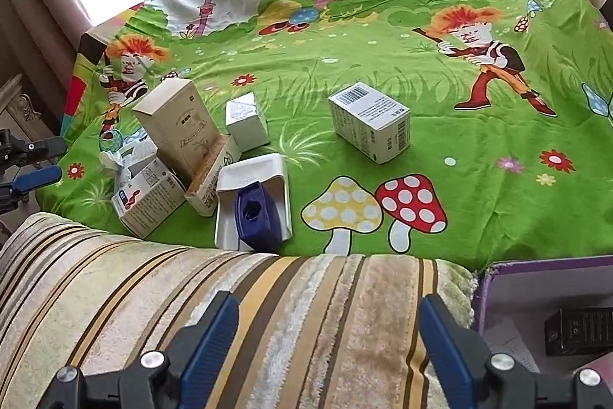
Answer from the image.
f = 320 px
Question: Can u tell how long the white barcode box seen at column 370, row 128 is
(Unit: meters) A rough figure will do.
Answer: It's 0.08 meters long.

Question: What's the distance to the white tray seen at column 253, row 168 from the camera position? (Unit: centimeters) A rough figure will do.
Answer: The white tray seen at column 253, row 168 sits about 27 centimeters away.

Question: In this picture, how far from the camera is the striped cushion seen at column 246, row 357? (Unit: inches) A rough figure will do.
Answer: That's 5 inches.

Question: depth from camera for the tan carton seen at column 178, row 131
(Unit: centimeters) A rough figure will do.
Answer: Close to 26 centimeters.

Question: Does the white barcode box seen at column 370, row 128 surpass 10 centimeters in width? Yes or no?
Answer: No

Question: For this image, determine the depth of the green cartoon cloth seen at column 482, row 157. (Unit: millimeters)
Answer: The depth is 260 millimeters.

